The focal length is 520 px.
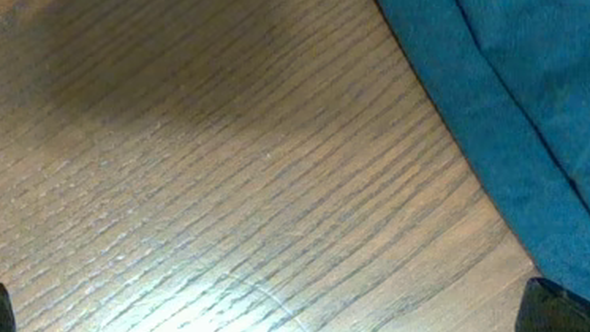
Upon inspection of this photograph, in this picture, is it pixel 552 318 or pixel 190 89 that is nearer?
pixel 552 318

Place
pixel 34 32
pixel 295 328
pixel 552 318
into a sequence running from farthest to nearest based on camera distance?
1. pixel 295 328
2. pixel 34 32
3. pixel 552 318

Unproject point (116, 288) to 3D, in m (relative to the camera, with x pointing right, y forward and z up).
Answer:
(-0.063, 0.178, -0.043)

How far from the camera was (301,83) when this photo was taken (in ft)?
0.600

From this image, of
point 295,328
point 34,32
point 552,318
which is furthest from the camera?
point 295,328

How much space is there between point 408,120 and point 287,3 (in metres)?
0.061

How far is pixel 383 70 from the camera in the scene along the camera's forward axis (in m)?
0.187

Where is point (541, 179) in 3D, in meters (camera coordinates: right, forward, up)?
(0.090, 0.194, -0.005)

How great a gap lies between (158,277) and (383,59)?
0.112 m

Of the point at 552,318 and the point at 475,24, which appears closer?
the point at 552,318

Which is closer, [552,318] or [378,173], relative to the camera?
[552,318]

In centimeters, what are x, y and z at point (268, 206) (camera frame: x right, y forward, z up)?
(-1.0, 18.5, -1.4)

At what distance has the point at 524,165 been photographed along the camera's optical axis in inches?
7.60

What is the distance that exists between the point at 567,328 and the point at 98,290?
0.479 ft

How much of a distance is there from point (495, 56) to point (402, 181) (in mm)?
56

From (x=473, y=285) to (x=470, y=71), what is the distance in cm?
8.0

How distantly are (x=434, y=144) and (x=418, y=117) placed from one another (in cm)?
1.2

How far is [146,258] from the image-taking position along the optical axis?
17.9 centimetres

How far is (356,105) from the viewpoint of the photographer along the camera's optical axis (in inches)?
7.35

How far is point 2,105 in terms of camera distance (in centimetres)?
16.8

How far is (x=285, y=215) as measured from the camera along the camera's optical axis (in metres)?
0.186

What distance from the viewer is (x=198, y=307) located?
0.602ft

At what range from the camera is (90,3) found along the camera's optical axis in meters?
0.170
